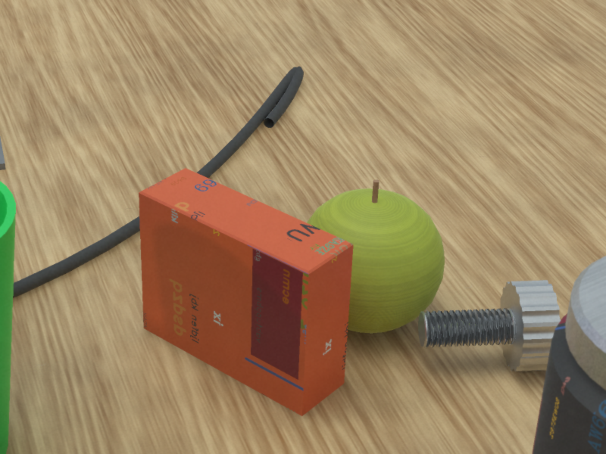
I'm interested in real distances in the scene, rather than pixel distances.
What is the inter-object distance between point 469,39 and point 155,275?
38.0 cm

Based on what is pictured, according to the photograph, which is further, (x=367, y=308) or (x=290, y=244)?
(x=367, y=308)

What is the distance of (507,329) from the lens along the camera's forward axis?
1.763 feet

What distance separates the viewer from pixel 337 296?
504mm

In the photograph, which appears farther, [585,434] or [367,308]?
[367,308]

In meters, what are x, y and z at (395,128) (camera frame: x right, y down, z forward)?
(0.053, -0.057, 0.737)

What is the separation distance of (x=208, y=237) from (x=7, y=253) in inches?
3.75

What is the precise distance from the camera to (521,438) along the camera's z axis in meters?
0.512

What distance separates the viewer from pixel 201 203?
1.708ft

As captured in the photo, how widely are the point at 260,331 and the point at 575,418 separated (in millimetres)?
177

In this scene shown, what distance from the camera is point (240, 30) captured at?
84.7 centimetres

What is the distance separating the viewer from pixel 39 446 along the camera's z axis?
0.498m

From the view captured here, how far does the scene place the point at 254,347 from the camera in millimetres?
519

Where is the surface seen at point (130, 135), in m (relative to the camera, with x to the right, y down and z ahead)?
(-0.096, -0.051, 0.718)

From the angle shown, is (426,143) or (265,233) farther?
(426,143)

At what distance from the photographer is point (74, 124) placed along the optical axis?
72.6cm

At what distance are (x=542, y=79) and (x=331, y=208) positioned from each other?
0.974ft
